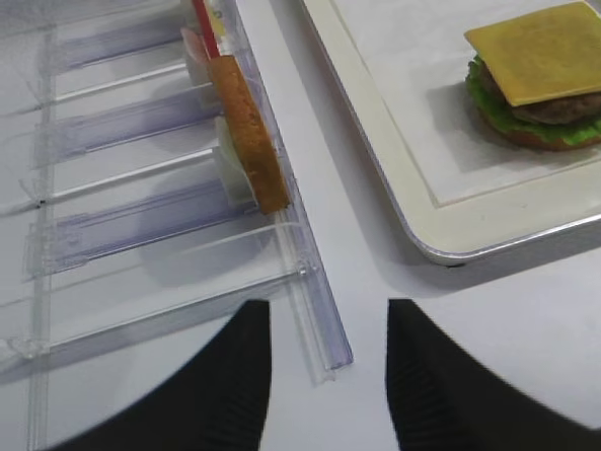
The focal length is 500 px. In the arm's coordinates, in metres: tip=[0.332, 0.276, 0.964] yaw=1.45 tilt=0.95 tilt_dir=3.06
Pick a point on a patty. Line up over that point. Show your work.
Patty: at (566, 110)
Going straight down, the gripper lands at: (343, 445)
Error right in the image ≈ 0.147 m
Error up in the image ≈ 0.187 m
Image right, in the arm's axes = (cos(yaw), sin(yaw)) = (cos(1.45), sin(1.45)) = (0.121, 0.993)
Image up, in the arm's axes = (-sin(yaw), cos(yaw)) = (-0.993, 0.121)
Move = error right * image right + error up * image up = 0.147 * (0.121, 0.993) + 0.187 * (-0.993, 0.121) = (-0.168, 0.169) m
Goal = tip + move = (0.332, 0.276) + (-0.168, 0.169) = (0.164, 0.445) m
Length of the move = sqrt((-0.168)^2 + 0.169^2) = 0.238 m
Lined up before moving (within 0.02 m)? 0.238 >= 0.02, so no
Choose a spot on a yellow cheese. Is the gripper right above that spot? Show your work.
Yellow cheese: at (552, 53)
Going straight down, the gripper lands at: (343, 445)
Error right in the image ≈ 0.146 m
Error up in the image ≈ 0.230 m
Image right, in the arm's axes = (cos(yaw), sin(yaw)) = (cos(1.45), sin(1.45)) = (0.121, 0.993)
Image up, in the arm's axes = (-sin(yaw), cos(yaw)) = (-0.993, 0.121)
Move = error right * image right + error up * image up = 0.146 * (0.121, 0.993) + 0.230 * (-0.993, 0.121) = (-0.211, 0.173) m
Goal = tip + move = (0.332, 0.276) + (-0.211, 0.173) = (0.121, 0.449) m
Length of the move = sqrt((-0.211)^2 + 0.173^2) = 0.273 m
Lined up (within 0.02 m)? 0.273 >= 0.02, so no
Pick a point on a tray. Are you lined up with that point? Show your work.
Tray: at (460, 230)
Going straight down, the gripper lands at: (343, 445)
Error right in the image ≈ 0.079 m
Error up in the image ≈ 0.124 m
Image right, in the arm's axes = (cos(yaw), sin(yaw)) = (cos(1.45), sin(1.45)) = (0.121, 0.993)
Image up, in the arm's axes = (-sin(yaw), cos(yaw)) = (-0.993, 0.121)
Move = error right * image right + error up * image up = 0.079 * (0.121, 0.993) + 0.124 * (-0.993, 0.121) = (-0.114, 0.093) m
Goal = tip + move = (0.332, 0.276) + (-0.114, 0.093) = (0.218, 0.369) m
Length of the move = sqrt((-0.114)^2 + 0.093^2) = 0.147 m
Lined up (within 0.02 m)? 0.147 >= 0.02, so no
